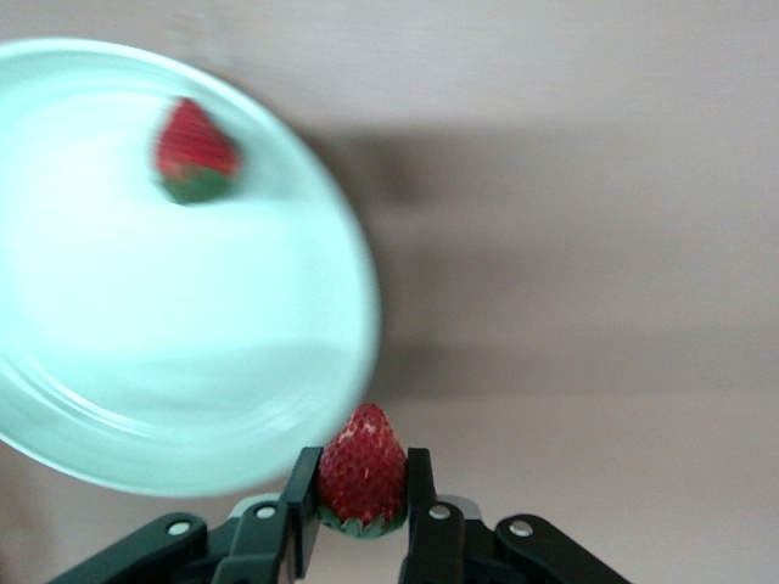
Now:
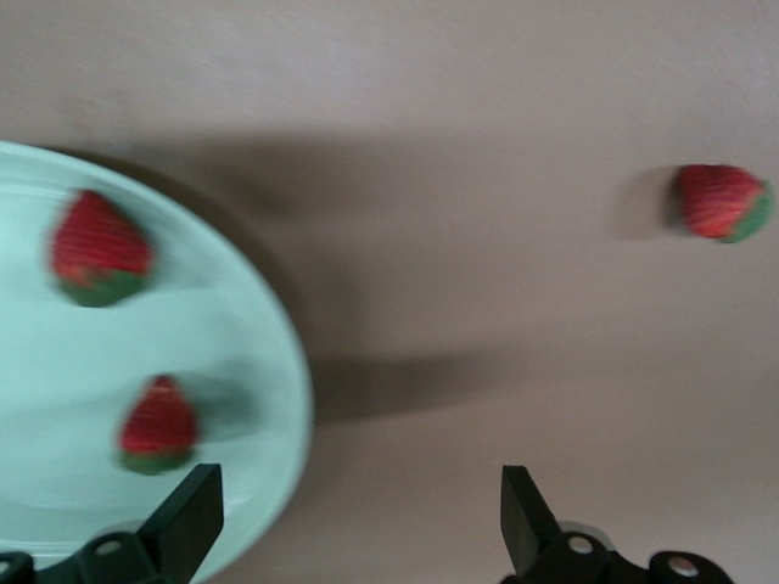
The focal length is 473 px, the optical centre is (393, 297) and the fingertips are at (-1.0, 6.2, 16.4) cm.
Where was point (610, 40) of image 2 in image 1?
out of view
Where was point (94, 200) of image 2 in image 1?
[189, 106]
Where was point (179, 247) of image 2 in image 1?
[264, 158]
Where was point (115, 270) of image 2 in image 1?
[204, 167]
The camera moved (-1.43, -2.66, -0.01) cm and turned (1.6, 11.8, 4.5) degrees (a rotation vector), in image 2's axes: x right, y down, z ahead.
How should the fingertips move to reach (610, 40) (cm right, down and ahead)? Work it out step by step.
Same point in image 1: out of view, so can't triangulate
Estimated depth: about 18.6 cm
Right of the camera = (x - centre x) * depth / focal length = (610 - 393) * 18.6 / 473 = 8.5 cm
Down from the camera = (y - centre y) * depth / focal length = (40 - 297) * 18.6 / 473 = -10.1 cm
From the fingertips = (right, down, depth) - fingertips = (8.5, -10.1, 18.6) - (-1.0, 6.2, 16.4) = (9.5, -16.3, 2.2) cm
Would the fingertips close on that exact spot? no
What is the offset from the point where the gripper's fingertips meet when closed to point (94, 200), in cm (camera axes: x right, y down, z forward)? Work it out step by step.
Same point in image 1: (189, 106)
Lens distortion: small
Without the rotation = (189, 106) rotated by (-1.6, -11.8, -4.5) degrees = (47, 121)
Shift in y = 121 - 200 = -79 px
Pixels from centre = 121 - 297 = -176 px
Depth = (focal length * move down - pixels from centre * move ahead) / shift = (473 * (-2.66) - (-176) * (-0.01)) / (-79) = (-1258.18 - 1.76) / (-79) = -1259.94 / (-79) = 15.9 cm
Right of the camera: about -10.2 cm
Down from the camera: about -3.3 cm
From the fingertips = (right, down, depth) - fingertips = (-10.2, -3.3, 15.9) - (-1.0, 6.2, 16.4) = (-9.2, -9.5, -0.5) cm
Would the fingertips close on that exact spot? no
